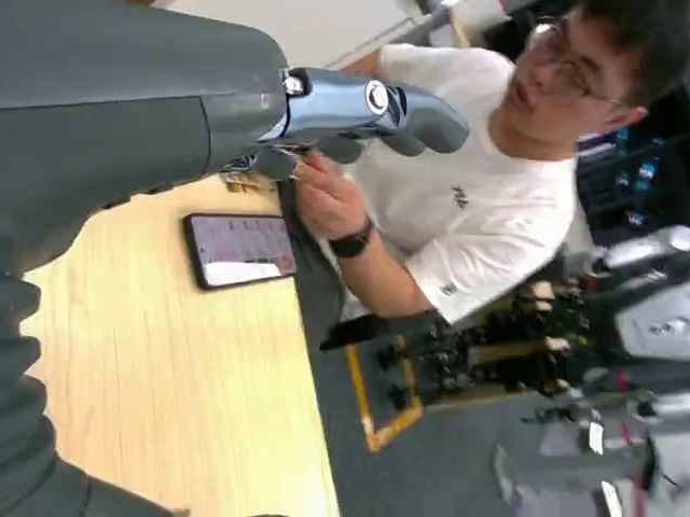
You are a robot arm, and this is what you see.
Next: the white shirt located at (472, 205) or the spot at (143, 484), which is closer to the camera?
The spot at (143, 484).
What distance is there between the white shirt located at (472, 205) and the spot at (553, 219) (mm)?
113 millimeters.
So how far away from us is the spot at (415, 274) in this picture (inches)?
27.5 inches.
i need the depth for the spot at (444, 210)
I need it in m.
0.702 meters.
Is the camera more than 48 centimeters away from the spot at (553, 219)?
Yes.
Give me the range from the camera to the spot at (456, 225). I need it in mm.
693 millimeters.
